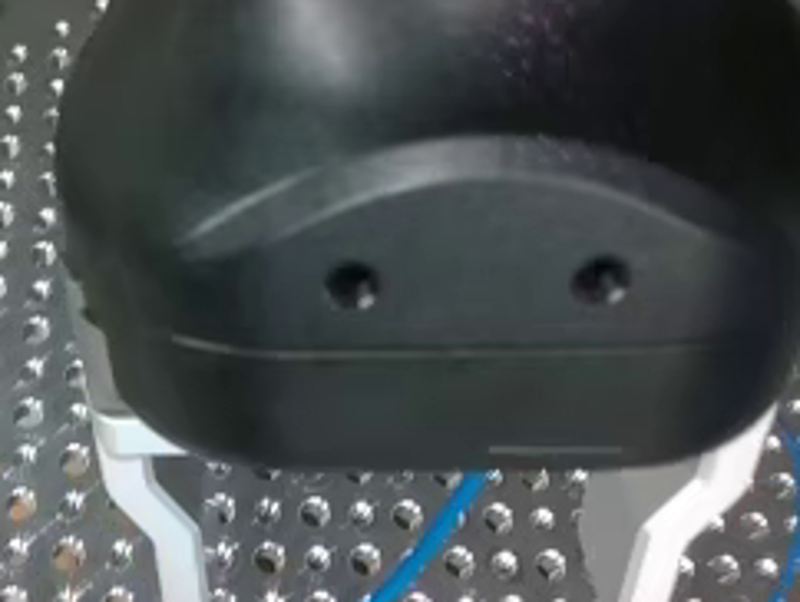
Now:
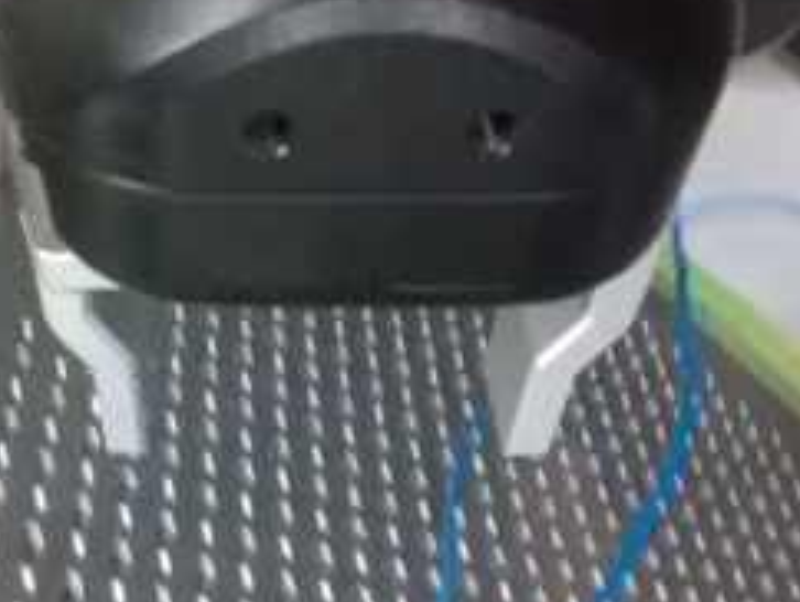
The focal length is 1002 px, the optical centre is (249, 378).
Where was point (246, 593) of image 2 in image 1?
out of view
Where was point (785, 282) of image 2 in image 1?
out of view
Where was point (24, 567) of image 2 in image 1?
out of view
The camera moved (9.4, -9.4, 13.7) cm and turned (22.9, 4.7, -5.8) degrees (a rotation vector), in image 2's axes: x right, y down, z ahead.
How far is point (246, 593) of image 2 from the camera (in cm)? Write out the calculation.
Same point in image 1: out of view, so can't triangulate
Estimated depth ≈ 32.6 cm
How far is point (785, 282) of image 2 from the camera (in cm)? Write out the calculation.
Same point in image 1: out of view, so can't triangulate
Estimated depth ≈ 58.4 cm
